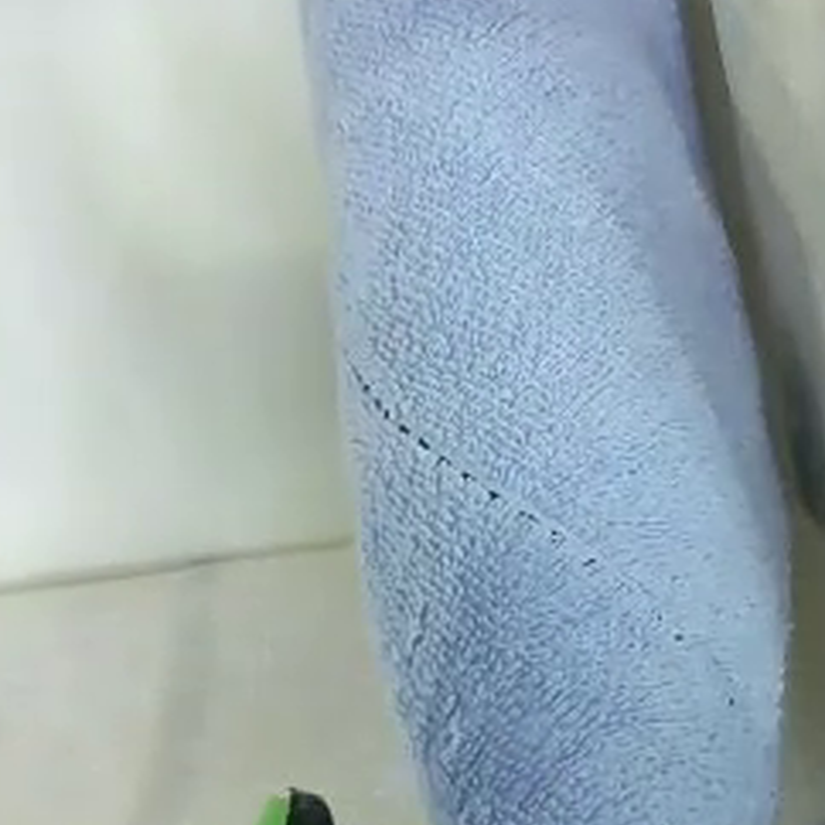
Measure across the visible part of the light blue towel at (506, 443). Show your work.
True size ≈ 6.0 cm
Opposite edges: (356, 465), (758, 407)
Size in the image = √((758 − 356)² + (465 − 407)²) = 406 px
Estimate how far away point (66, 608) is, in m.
0.305
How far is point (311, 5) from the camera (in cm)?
19.6
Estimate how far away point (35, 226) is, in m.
0.269
